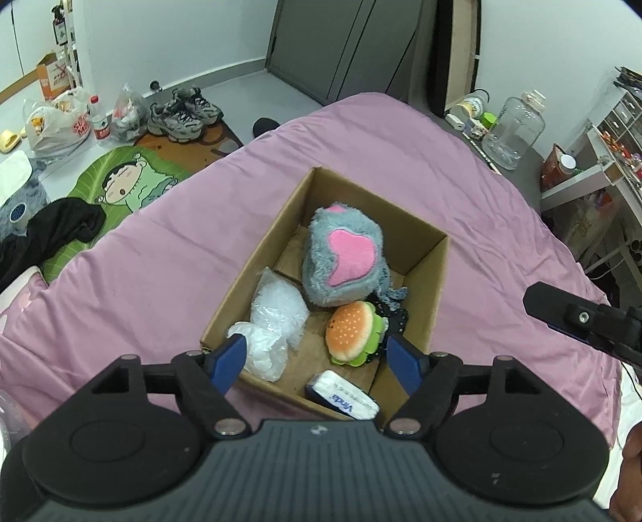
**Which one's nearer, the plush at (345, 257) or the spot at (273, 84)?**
The plush at (345, 257).

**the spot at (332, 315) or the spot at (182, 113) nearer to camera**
The spot at (332, 315).

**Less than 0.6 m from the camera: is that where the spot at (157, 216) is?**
Yep.

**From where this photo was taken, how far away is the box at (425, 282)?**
0.27 m.

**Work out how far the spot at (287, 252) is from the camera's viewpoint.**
0.32 m.

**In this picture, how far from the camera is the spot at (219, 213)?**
0.32 m.

